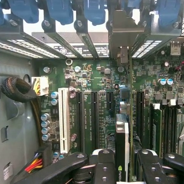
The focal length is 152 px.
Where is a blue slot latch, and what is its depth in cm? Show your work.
Pixel: (94, 9)
Edge pixels: (84, 12), (105, 12)
Size in the image = 105 - 84 = 21 px
Real size ≈ 1.2 cm
Depth = focal length · real size / size in the image = 152 · 1.2 / 21 = 8.7 cm
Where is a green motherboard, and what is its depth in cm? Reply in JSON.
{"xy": [96, 76], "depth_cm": 20.5}
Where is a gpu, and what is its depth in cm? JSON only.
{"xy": [122, 145], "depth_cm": 12.6}
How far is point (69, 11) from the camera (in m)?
0.084
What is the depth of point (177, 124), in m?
0.213
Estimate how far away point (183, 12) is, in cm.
9.6
